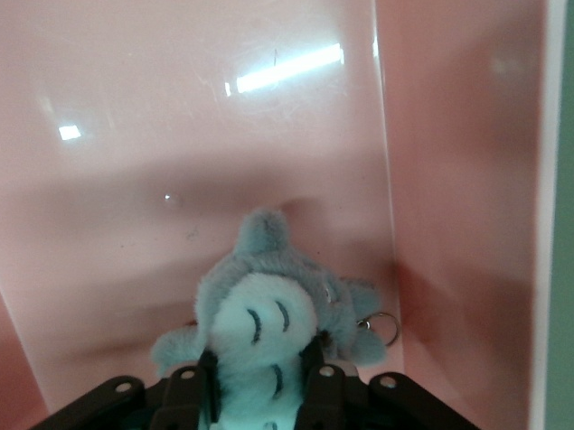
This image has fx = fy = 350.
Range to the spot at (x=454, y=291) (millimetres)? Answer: 126 mm.
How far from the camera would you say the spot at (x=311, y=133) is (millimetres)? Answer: 167 mm.
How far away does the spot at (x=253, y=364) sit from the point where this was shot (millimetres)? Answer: 115 mm.
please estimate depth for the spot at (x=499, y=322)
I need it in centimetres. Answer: 10.4 cm.
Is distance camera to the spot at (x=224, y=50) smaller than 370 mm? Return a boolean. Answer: True
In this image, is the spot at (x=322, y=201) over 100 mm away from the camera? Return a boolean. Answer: True
